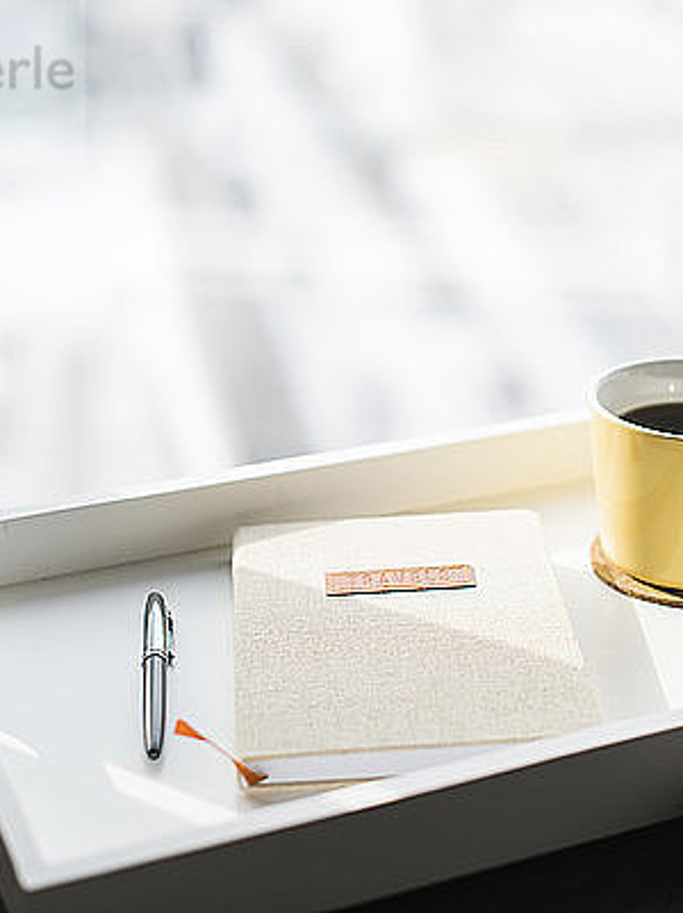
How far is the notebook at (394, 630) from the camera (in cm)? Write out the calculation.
Edges: (231, 655), (584, 655)
Actual size across the view ≈ 16.5 cm
Apparent size = 584 - 231 = 353 px
Focal length ≈ 1530 px
Distance from the camera = focal length · actual size / apparent size = 1530 · 16.5 / 353 = 71.5 cm
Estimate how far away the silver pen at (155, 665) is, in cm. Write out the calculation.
Edges: (160, 592), (152, 762)
Actual size across the view ≈ 7.9 cm
Apparent size = √((160 - 152)² + (762 - 592)²) = 170 px
Distance from the camera = focal length · actual size / apparent size = 1530 · 7.9 / 170 = 71.1 cm
